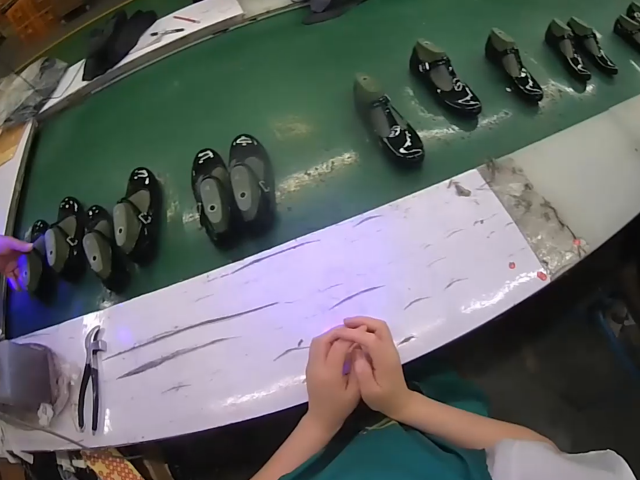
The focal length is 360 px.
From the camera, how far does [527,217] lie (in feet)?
1.764

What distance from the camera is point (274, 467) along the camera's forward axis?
40.6cm

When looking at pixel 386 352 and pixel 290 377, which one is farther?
pixel 290 377

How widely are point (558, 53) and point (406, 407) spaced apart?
3.550ft

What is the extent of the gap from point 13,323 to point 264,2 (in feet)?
4.011

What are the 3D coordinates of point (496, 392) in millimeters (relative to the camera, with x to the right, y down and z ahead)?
(647, 566, 1106)

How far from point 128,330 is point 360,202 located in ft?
1.560

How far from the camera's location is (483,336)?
1.068 meters

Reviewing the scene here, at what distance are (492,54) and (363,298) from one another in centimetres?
74.8

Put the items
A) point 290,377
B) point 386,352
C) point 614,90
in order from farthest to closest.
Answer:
point 614,90 → point 290,377 → point 386,352

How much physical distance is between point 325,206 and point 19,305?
2.464 ft

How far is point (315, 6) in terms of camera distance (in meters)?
0.986

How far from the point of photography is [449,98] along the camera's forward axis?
72.6 cm

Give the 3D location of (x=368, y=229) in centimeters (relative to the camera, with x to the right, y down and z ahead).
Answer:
(7.7, -1.6, 56.7)

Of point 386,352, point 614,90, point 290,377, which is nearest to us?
point 386,352

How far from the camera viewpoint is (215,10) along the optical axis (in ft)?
3.350

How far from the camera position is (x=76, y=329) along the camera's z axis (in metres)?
0.550

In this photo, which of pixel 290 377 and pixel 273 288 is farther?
pixel 273 288

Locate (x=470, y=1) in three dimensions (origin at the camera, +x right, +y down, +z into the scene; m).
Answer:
(0.532, -0.800, 0.937)

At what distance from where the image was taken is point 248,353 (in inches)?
19.66

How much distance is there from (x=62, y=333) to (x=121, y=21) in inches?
43.47

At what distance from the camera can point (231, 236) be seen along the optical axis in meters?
0.657
